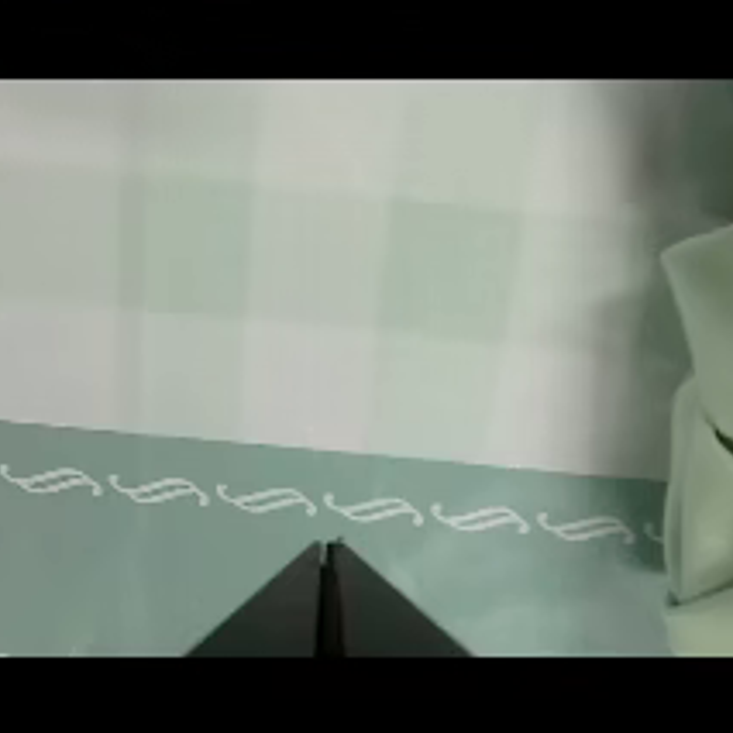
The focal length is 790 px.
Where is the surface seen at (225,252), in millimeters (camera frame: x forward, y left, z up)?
(253, 45, 36)

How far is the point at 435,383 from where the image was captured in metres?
0.263

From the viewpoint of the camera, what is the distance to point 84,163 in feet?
0.804

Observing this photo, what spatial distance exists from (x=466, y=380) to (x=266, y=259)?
7.6cm

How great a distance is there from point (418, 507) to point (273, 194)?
11.5 cm

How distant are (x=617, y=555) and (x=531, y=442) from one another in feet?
0.170

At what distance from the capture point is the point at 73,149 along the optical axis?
9.61 inches

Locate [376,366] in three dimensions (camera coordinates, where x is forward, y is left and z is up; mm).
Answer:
(262, -3, 0)

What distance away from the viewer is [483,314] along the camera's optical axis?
260 mm

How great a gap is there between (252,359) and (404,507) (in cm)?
7.3

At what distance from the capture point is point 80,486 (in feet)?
0.873

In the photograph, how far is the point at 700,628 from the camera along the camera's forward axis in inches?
11.11

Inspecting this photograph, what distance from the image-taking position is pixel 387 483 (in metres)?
0.270

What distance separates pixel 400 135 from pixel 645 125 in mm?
74

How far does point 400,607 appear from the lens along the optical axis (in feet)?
0.494

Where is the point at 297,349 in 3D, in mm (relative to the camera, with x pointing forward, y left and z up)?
(261, 23, 6)

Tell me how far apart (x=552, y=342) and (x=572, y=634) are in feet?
0.349

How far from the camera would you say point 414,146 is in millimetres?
249
